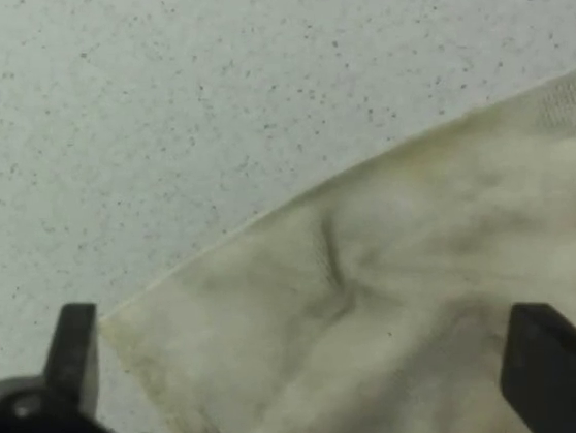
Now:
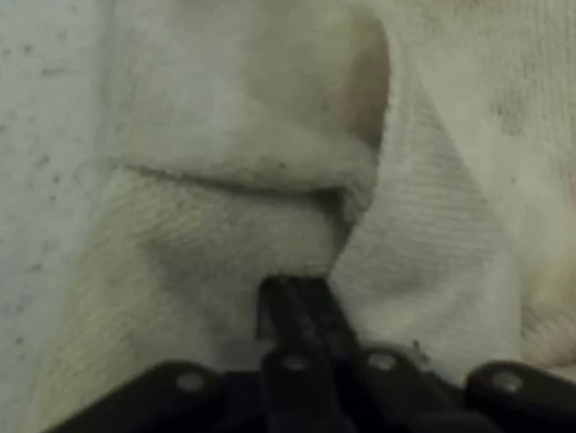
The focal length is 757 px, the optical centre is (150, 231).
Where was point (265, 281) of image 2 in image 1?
moved
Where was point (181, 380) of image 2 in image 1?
on the gripper
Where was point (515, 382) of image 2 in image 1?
on the gripper
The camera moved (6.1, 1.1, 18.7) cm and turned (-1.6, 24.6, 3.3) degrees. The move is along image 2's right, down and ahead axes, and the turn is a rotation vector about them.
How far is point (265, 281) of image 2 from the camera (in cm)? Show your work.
In image 1: it moved, so can't triangulate
Estimated depth ≈ 16.5 cm
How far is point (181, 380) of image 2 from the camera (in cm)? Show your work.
In image 1: it moves with the camera, so can't triangulate
Estimated depth ≈ 11.9 cm
